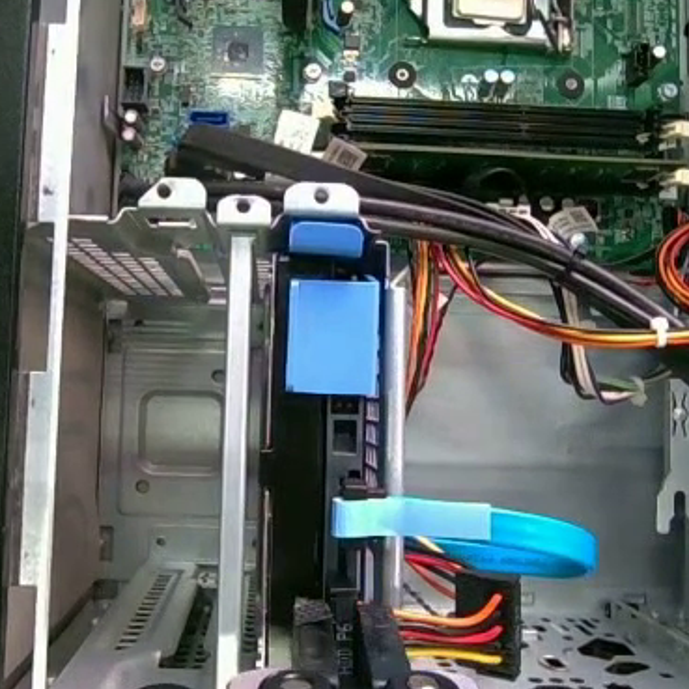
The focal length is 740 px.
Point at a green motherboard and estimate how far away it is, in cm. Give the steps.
Position in the image: (211, 53)
Opposite edges: (126, 32), (678, 32)
Apparent size = 678 - 126 = 552 px
True size ~ 24.6 cm
Distance from the camera = focal length * true size / apparent size = 740 * 24.6 / 552 = 33.0 cm
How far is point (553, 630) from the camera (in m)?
0.298
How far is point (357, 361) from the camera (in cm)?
16.8
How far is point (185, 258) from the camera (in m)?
0.217
